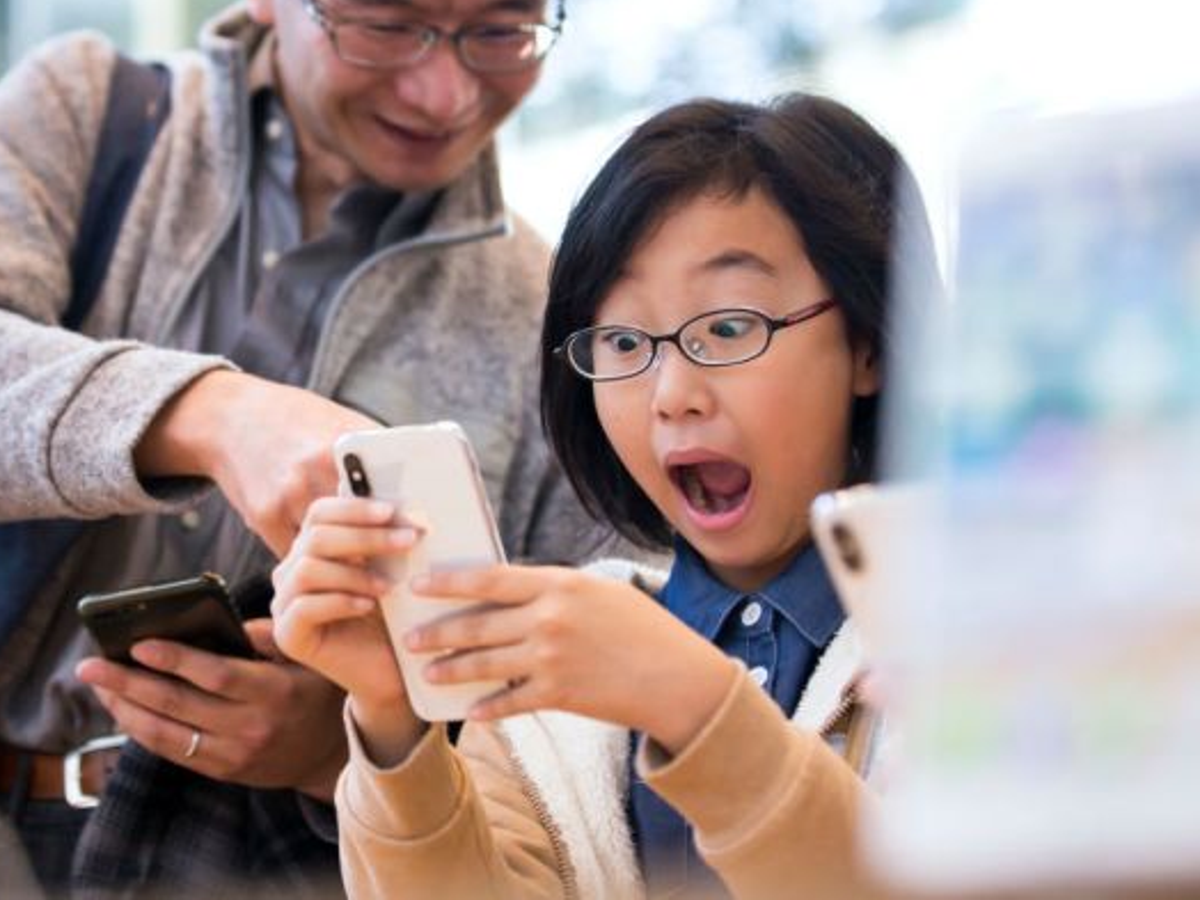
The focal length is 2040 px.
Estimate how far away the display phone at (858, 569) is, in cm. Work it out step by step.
Opposite edges: (872, 485), (872, 653)
Physical size across the view ≈ 7.6 cm
Apparent size = 653 - 485 = 168 px
Depth = focal length · physical size / apparent size = 2040 · 7.6 / 168 = 92.3 cm
